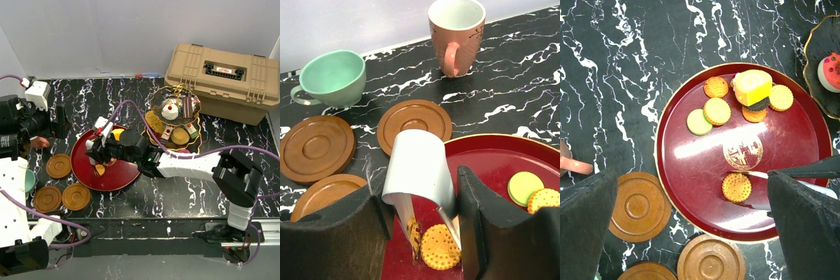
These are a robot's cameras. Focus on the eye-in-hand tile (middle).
How wide is the teal cup near (332, 76), for grasping purposes? Roughly 9.5 cm.
